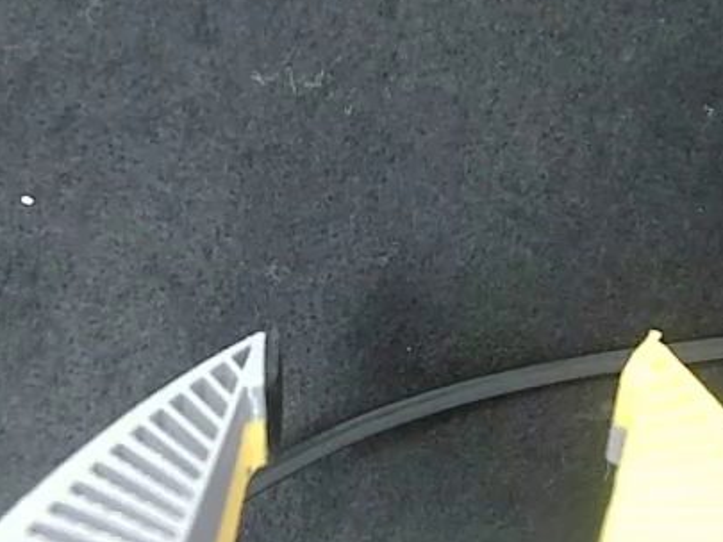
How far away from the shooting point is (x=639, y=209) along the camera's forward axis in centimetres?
16.3

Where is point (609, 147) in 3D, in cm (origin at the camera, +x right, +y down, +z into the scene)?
(4.8, -2.4, 16.1)

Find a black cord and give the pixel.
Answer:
(479, 384)

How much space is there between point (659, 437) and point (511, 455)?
0.060m

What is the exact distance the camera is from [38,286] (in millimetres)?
154

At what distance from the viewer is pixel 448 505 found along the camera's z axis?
0.163m

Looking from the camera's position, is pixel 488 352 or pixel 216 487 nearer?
pixel 216 487

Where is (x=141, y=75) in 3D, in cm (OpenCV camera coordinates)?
(-4.2, -3.8, 15.3)

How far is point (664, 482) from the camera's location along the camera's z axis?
0.097 m

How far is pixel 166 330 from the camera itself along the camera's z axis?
0.513 ft

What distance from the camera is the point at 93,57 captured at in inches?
6.00

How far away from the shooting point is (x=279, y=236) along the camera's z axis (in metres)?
0.157

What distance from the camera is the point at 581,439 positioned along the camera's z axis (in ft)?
0.539

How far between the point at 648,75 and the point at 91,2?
0.358ft

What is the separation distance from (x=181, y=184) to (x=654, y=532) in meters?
0.103

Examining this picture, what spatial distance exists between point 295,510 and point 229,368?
5.4 centimetres

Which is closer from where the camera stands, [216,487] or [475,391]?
[216,487]
